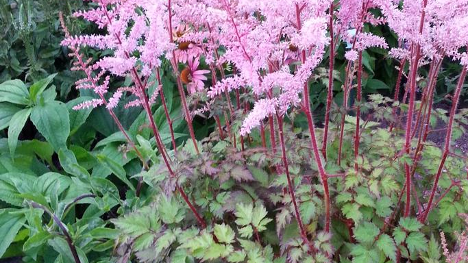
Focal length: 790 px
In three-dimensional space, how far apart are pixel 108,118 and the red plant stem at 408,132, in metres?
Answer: Approximately 0.601 metres.
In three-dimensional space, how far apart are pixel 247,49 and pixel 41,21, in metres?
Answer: Approximately 0.709 metres.
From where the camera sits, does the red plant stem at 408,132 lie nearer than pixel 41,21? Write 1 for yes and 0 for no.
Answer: 1
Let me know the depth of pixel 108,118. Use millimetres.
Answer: Estimated at 1211 millimetres.
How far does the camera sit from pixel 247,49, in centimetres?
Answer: Depth: 66.5 centimetres.
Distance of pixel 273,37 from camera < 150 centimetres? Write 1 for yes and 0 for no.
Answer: 1
